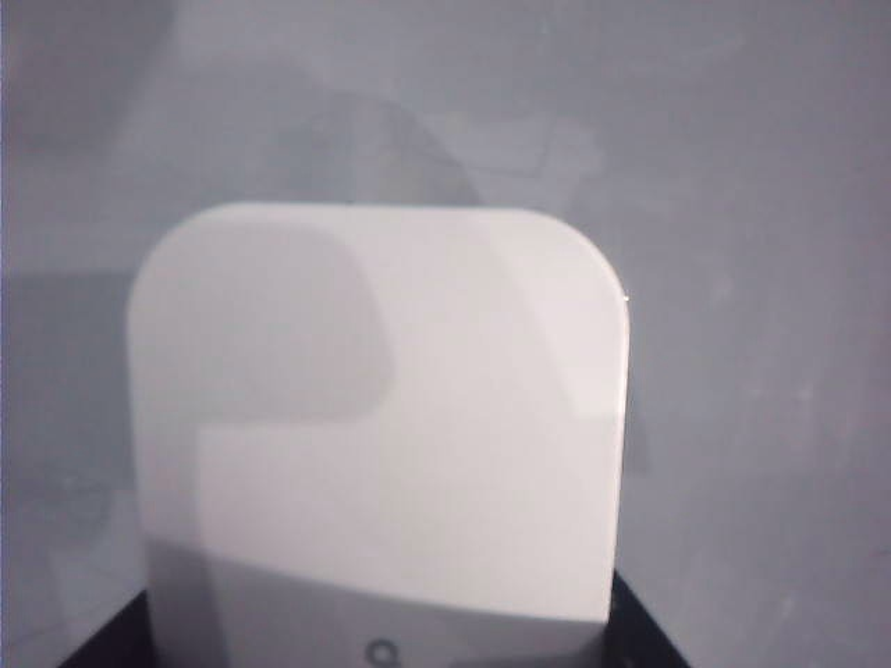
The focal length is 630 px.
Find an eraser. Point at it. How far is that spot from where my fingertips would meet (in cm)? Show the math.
Where the fingertips would meet: at (394, 578), depth ~ 9.6 cm
Eraser: at (377, 419), depth ~ 7.9 cm
Ahead = object depth - fingertip depth = 7.9 - 9.6 = -1.7 cm
Right of the fingertips ~ 0.0 cm
Down from the fingertips ~ -2.6 cm
Distance = sqrt(ahead**2 + right**2 + down**2) = sqrt((-1.7)**2 + 0.0**2 + (-2.6)**2) = 3.1 cm
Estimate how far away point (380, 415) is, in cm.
7.9
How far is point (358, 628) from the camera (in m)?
0.081
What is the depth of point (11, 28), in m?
0.143
